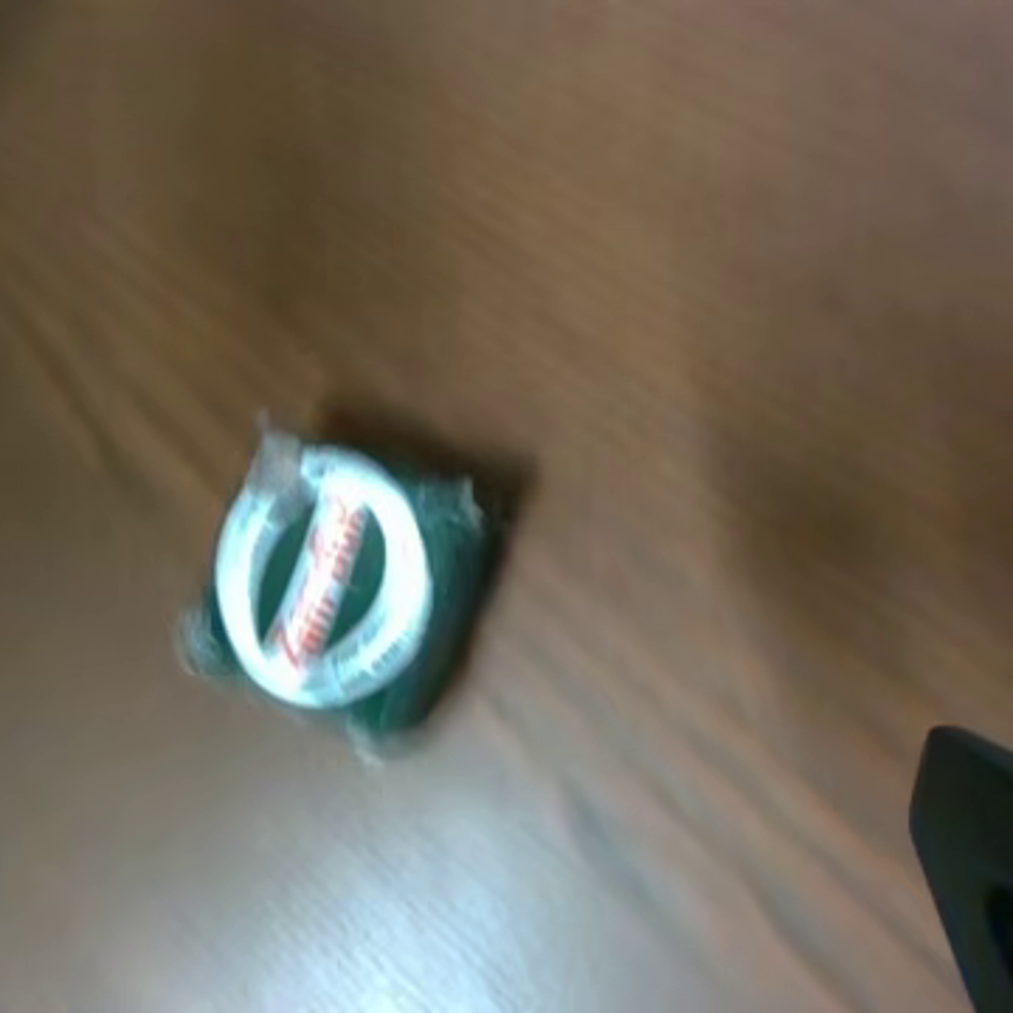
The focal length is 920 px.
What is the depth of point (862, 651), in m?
0.196
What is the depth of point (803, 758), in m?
0.197
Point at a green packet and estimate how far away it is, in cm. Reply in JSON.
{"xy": [355, 550], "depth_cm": 21.6}
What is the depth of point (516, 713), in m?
0.222
